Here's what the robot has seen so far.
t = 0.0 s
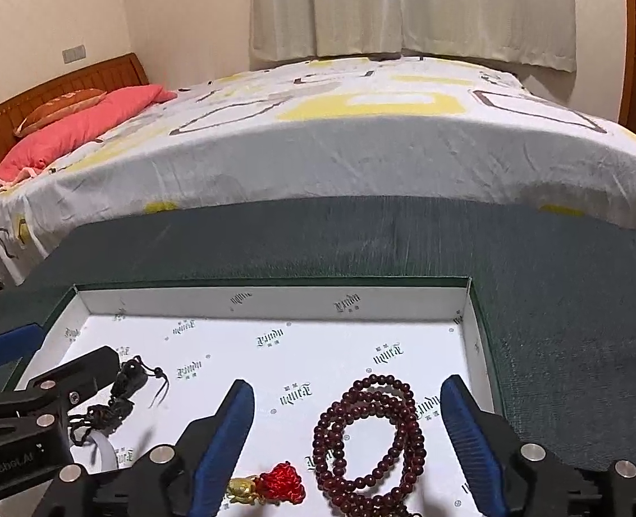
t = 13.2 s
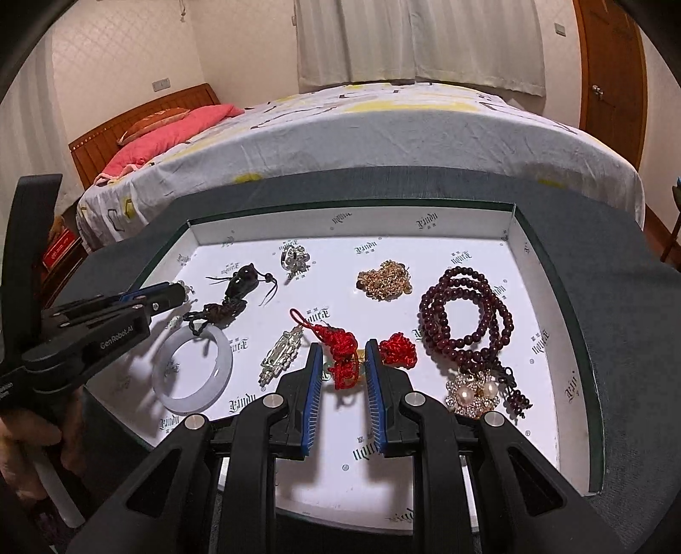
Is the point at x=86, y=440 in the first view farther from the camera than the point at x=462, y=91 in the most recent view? No.
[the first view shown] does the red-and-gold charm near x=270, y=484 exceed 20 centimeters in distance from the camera No.
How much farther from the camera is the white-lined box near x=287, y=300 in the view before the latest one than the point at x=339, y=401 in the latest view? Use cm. 9.4 centimeters.
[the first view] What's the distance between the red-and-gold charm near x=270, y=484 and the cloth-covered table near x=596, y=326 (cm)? About 23.7 centimeters.
